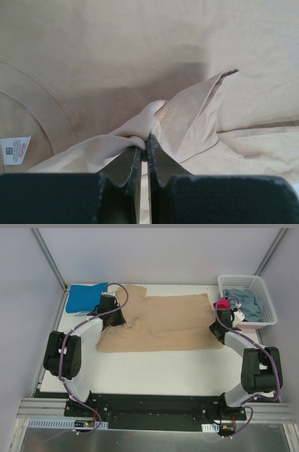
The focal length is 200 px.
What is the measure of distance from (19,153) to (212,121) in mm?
213

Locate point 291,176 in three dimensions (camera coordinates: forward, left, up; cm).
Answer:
(34.9, -24.5, -11.2)

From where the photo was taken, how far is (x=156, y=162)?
0.298ft

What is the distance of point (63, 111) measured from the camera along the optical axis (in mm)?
193

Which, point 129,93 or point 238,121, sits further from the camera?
point 238,121

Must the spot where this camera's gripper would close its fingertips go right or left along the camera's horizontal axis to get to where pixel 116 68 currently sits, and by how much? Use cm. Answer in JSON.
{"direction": "left", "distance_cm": 3.0}

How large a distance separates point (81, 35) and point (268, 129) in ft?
0.932

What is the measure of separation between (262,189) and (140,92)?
19.3cm

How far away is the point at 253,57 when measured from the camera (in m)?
0.275

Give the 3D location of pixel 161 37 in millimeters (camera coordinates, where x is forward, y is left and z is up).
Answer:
(220, -12, 81)

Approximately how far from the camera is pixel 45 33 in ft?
0.581

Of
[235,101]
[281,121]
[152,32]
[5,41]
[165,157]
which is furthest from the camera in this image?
[281,121]

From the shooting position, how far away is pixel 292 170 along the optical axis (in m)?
0.349

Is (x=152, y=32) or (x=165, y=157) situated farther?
(x=152, y=32)

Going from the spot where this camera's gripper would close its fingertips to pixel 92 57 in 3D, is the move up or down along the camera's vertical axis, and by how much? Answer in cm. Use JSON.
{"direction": "up", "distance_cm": 7.2}

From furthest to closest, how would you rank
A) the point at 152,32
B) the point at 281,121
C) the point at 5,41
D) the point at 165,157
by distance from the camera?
the point at 281,121, the point at 152,32, the point at 5,41, the point at 165,157

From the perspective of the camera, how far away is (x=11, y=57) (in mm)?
170

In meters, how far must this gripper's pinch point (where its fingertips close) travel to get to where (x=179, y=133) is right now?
0.042

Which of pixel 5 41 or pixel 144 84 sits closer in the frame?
pixel 5 41

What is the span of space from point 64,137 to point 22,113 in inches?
1.68

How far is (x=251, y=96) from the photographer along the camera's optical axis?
11.21 inches

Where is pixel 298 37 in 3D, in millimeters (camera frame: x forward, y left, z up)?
(305, -223, 111)

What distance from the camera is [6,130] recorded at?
0.177 m

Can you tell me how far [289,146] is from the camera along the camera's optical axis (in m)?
0.331

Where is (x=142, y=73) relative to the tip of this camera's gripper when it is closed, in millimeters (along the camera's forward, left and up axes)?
(69, 4, 61)

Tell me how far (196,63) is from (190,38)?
3.0 centimetres

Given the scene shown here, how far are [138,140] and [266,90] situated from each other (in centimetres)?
24.9
